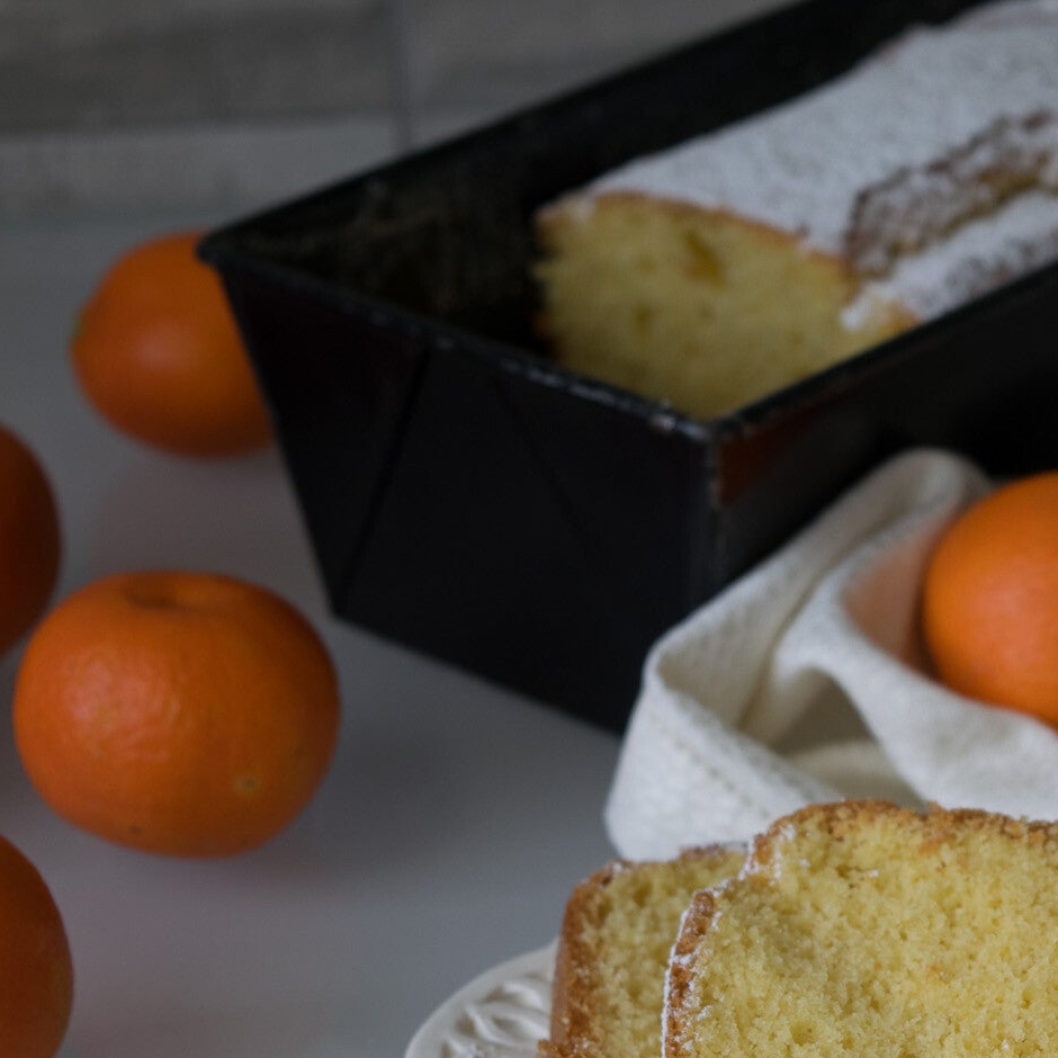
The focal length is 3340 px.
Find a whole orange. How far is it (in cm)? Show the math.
Pixel: (175, 713)
Opposite edges: (15, 692), (334, 731)
Size in pixels = sqrt((334 - 15)^2 + (731 - 692)^2) = 321 px
Real size: about 6.2 cm
Depth = focal length * real size / size in pixels = 3340 * 6.2 / 321 = 64.5 cm
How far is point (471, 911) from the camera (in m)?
0.671
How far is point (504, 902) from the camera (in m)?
0.674
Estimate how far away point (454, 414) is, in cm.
67.4
